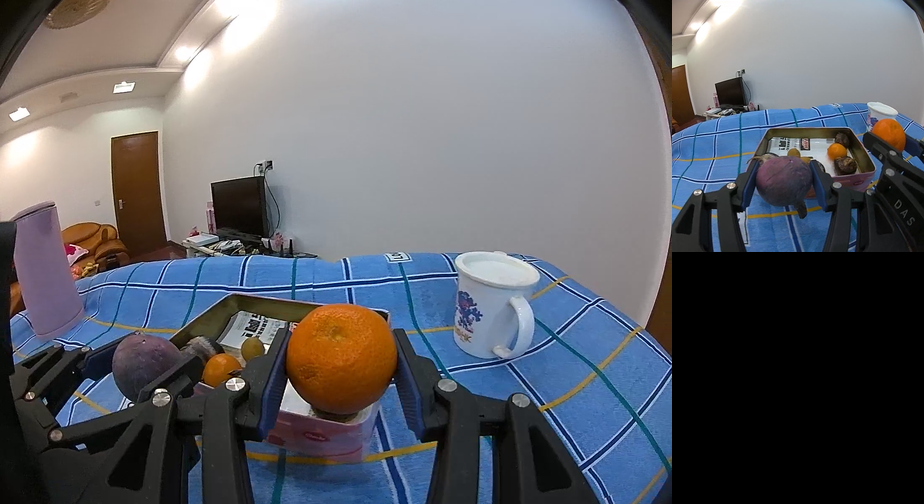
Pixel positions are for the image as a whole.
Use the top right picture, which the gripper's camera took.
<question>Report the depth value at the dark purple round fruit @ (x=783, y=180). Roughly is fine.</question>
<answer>~3 inches</answer>
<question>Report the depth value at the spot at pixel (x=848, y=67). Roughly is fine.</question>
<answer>~40 inches</answer>
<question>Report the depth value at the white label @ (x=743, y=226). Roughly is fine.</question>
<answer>~4 inches</answer>
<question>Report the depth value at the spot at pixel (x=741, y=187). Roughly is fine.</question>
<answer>~3 inches</answer>
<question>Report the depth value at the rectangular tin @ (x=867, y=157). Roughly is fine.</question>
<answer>~7 inches</answer>
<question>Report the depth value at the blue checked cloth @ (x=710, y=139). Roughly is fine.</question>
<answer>~10 inches</answer>
